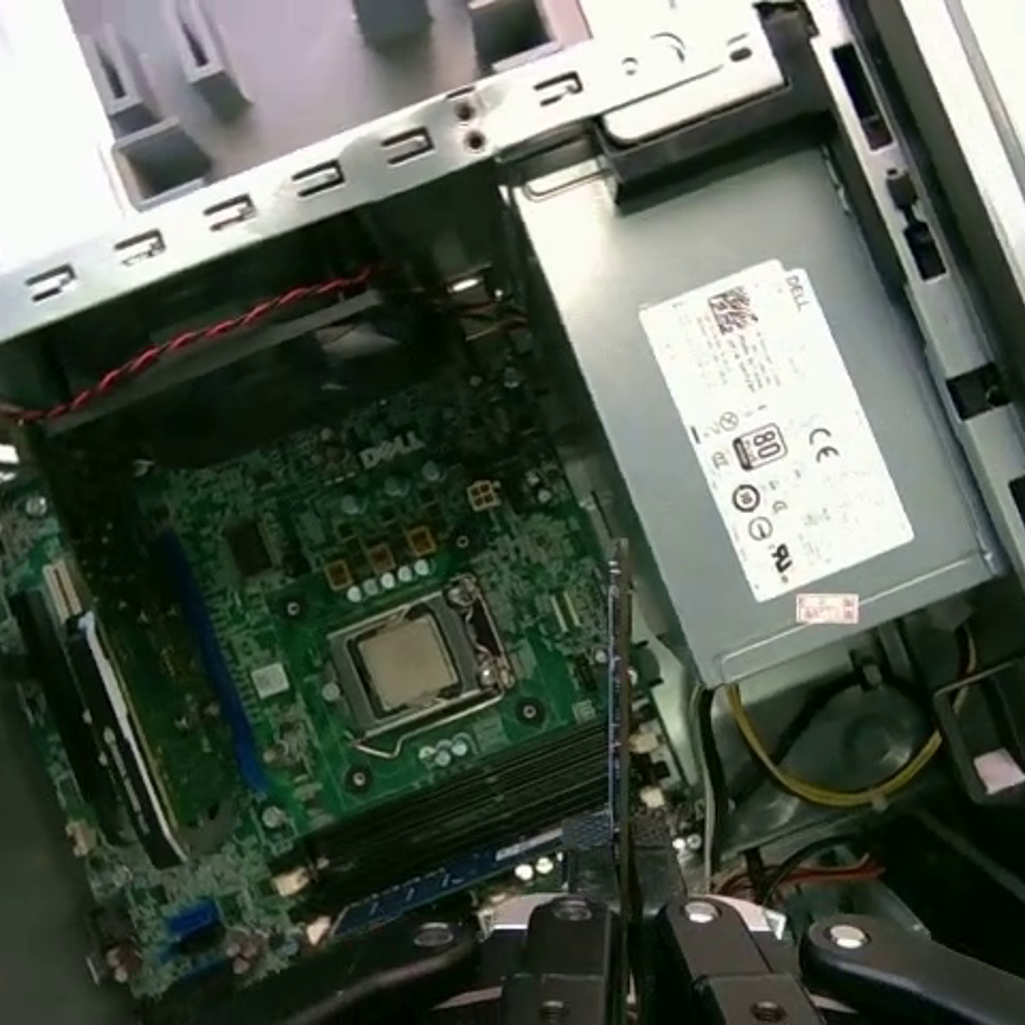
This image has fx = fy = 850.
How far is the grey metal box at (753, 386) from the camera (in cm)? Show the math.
True span ≈ 8.0 cm
Edge pixels: (607, 442), (911, 327)
Apparent span = √((911 − 607)² + (442 − 327)²) = 325 px
Distance = focal length × true span / apparent span = 850 × 8.0 / 325 = 20.9 cm
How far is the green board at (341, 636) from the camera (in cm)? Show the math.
True span ≈ 24.2 cm
Edge pixels: (42, 750), (595, 540)
Apparent span = √((595 − 42)² + (750 − 540)²) = 592 px
Distance = focal length × true span / apparent span = 850 × 24.2 / 592 = 34.7 cm
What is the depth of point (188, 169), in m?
0.34
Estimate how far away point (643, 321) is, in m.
0.21
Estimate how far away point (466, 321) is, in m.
0.32
